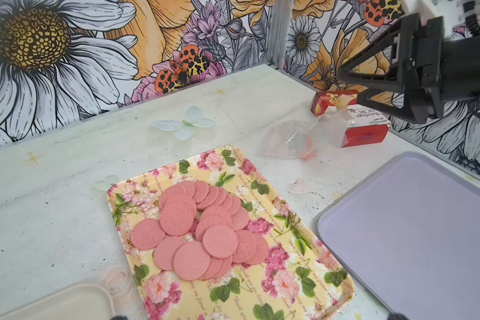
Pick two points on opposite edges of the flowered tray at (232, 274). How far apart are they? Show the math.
True size ≈ 21.9 cm
Opposite edges: (145, 308), (320, 242)
Apparent size = sqrt((320 - 145)^2 + (308 - 242)^2) = 187 px
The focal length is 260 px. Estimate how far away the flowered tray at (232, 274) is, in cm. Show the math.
Depth = focal length * true size / apparent size = 260 * 21.9 / 187 = 30.4 cm
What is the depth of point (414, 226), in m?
0.399
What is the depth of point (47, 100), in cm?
46.9
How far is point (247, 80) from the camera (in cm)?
68.0
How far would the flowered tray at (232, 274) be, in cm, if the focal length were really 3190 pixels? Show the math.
Depth = focal length * true size / apparent size = 3190 * 21.9 / 187 = 373.6 cm
